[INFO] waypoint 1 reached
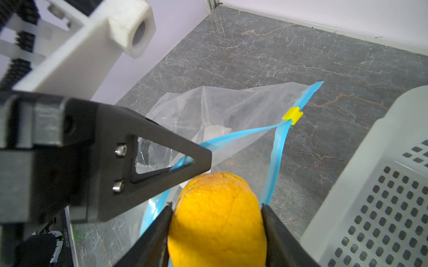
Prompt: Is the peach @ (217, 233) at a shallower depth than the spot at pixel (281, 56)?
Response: Yes

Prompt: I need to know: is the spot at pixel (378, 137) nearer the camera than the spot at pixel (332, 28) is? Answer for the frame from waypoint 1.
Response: Yes

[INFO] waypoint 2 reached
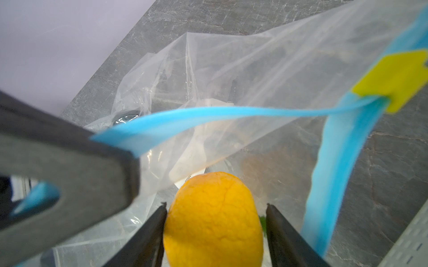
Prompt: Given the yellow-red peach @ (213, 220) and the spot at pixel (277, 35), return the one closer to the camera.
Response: The yellow-red peach @ (213, 220) is nearer the lens.

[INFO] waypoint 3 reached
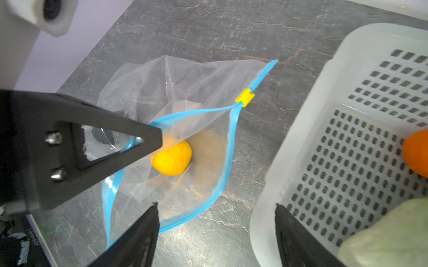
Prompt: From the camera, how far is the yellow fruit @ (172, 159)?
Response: It's 228 mm away.

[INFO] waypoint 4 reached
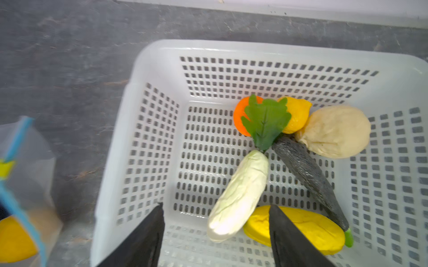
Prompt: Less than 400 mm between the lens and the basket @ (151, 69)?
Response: Yes

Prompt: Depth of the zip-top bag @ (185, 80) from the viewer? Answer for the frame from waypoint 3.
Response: The zip-top bag @ (185, 80) sits about 328 mm away.

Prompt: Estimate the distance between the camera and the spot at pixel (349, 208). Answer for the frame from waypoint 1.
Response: Depth: 134 mm.

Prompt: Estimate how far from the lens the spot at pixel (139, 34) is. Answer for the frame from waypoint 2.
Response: About 381 mm from the camera.

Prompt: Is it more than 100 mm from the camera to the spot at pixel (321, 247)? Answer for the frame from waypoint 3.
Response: No

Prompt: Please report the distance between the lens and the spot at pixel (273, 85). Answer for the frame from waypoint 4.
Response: The camera is 224 mm from the spot at pixel (273, 85).

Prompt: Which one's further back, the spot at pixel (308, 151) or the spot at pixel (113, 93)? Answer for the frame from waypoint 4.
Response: The spot at pixel (113, 93) is farther.

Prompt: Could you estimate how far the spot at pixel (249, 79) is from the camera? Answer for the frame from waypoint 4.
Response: Its depth is about 224 mm.

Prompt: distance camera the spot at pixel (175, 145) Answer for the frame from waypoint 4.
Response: Depth: 262 mm.

